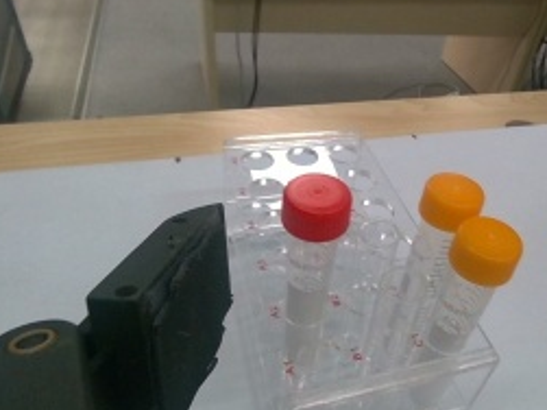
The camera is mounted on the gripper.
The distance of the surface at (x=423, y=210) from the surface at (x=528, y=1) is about 1.738 m.
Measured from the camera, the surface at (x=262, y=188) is 0.235 m away.
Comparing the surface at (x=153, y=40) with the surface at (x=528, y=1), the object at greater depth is the surface at (x=153, y=40).
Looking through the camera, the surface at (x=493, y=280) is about 0.133 m away.
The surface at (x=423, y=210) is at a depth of 0.157 m.
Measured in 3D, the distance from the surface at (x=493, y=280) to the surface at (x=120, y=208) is 0.256 m.
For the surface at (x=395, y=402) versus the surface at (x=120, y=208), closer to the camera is the surface at (x=395, y=402).
